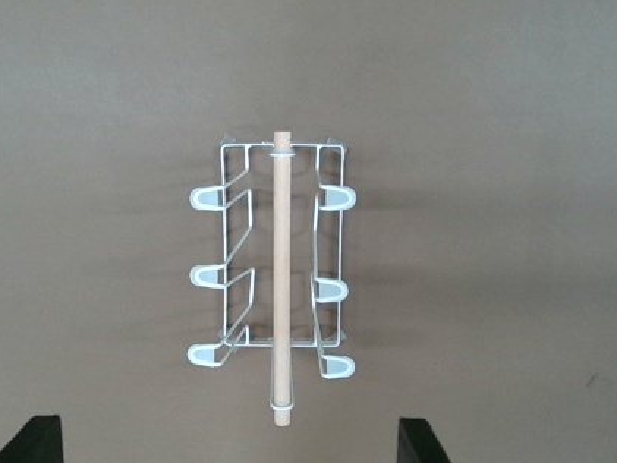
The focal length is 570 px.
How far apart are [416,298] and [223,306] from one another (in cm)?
22.1

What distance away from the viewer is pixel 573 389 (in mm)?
683

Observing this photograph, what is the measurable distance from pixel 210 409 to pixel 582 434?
1.457ft

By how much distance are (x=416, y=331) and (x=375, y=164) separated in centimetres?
19.8

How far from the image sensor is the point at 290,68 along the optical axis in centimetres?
60.7

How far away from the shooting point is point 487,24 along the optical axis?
1.991ft

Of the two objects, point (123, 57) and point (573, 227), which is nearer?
point (123, 57)

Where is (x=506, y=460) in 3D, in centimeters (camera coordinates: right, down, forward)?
(23.7, 27.7, 69.7)

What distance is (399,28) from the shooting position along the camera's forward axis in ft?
1.98

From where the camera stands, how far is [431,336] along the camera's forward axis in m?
0.67

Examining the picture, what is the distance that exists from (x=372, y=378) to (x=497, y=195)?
252 mm

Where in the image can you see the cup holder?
(273, 279)

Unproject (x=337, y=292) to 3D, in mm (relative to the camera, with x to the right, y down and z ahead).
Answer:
(24, 52, 485)

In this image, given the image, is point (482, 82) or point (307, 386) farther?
point (307, 386)

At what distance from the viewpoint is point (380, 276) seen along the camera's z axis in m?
0.65

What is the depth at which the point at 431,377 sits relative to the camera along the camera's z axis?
67.5cm

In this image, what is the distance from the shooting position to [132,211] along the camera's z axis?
627 millimetres
